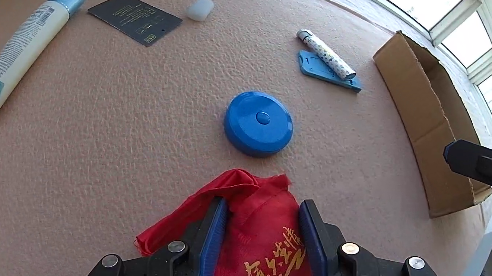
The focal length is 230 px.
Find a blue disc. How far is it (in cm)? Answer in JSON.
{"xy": [259, 126], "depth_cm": 15.6}
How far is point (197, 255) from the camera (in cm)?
7.1
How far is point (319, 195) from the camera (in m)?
0.168
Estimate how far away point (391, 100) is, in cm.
27.8
